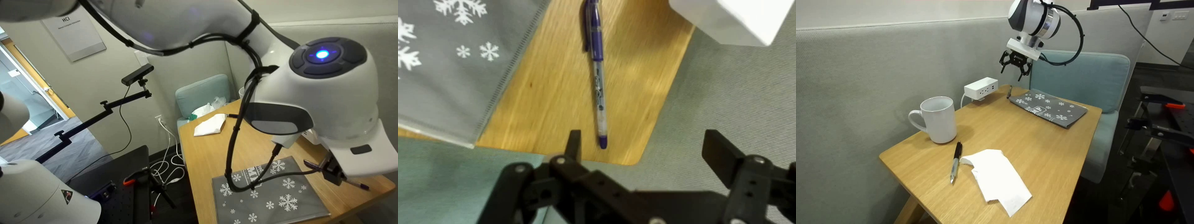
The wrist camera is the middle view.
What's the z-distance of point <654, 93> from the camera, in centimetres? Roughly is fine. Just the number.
24
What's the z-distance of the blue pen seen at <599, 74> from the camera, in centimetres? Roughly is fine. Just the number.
20
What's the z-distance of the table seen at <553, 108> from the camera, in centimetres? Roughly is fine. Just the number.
20
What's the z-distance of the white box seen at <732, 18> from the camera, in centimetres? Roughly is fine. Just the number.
15
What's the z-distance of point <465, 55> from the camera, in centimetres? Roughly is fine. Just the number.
15
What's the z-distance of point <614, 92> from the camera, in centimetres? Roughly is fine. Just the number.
22
